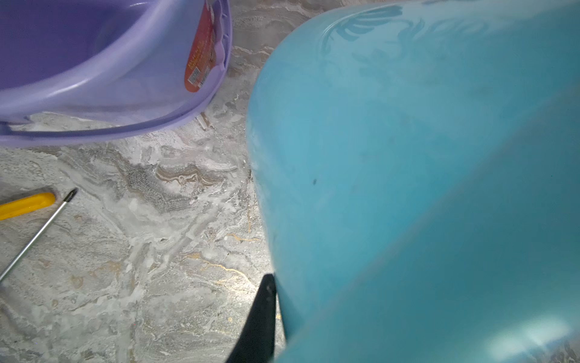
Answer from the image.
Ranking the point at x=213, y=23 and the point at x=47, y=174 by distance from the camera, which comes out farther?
point at x=47, y=174
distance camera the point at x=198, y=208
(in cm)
26.3
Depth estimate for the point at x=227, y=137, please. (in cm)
27.1
